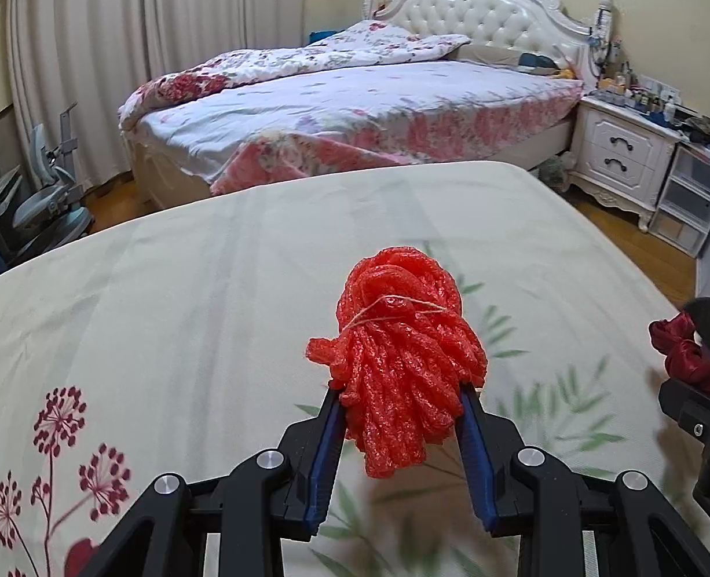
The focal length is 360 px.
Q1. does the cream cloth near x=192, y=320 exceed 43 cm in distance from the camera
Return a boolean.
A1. False

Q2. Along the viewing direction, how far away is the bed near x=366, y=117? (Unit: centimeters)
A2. Approx. 61.5 cm

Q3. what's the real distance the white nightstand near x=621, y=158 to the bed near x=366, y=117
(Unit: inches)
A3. Approx. 55.6 in

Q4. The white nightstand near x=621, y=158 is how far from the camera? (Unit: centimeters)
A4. Approx. 125.1 cm

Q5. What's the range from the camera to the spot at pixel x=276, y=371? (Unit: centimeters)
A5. Approx. 18.0 cm

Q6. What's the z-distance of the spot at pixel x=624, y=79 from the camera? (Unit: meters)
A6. Approx. 1.218 m

